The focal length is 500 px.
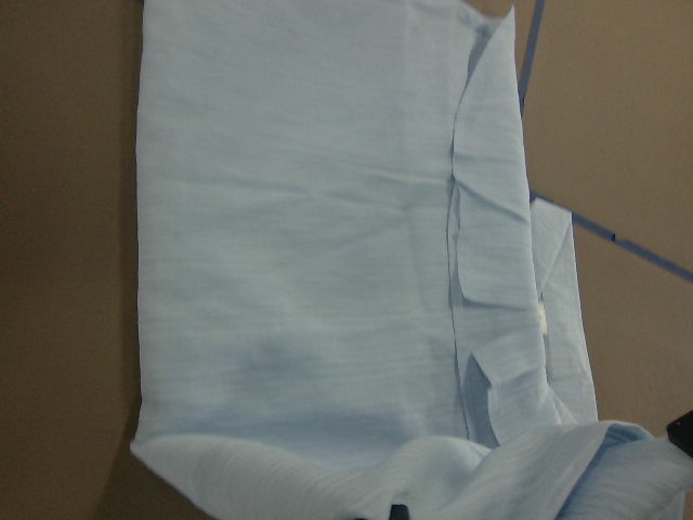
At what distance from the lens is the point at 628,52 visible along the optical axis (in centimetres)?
52.3

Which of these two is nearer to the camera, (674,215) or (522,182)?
(522,182)

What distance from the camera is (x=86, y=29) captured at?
331mm

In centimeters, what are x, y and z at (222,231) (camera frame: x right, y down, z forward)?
(-8.0, -2.0, 32.3)

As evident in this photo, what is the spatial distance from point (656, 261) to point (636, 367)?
107 millimetres

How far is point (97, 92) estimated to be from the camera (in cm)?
32.6

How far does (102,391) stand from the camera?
29.4 centimetres

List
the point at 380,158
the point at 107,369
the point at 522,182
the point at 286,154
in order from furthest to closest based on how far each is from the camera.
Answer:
the point at 522,182 → the point at 380,158 → the point at 286,154 → the point at 107,369

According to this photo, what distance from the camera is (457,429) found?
0.36 m

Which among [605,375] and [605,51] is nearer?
[605,375]

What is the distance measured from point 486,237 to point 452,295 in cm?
5.3

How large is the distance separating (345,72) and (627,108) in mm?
307

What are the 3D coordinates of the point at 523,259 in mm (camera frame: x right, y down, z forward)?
(138, -3, 393)

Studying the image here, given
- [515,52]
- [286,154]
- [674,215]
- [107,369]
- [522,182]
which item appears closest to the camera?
[107,369]

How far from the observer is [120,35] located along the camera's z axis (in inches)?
13.24

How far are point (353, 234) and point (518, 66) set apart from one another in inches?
9.66

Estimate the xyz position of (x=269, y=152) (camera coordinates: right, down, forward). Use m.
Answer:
(-0.054, -0.076, 0.348)

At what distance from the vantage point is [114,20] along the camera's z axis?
1.104 feet

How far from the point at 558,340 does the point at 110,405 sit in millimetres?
338

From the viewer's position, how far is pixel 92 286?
0.997ft

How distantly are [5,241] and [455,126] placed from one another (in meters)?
0.32

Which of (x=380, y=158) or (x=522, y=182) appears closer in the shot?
(x=380, y=158)

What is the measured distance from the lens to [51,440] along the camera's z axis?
0.28m
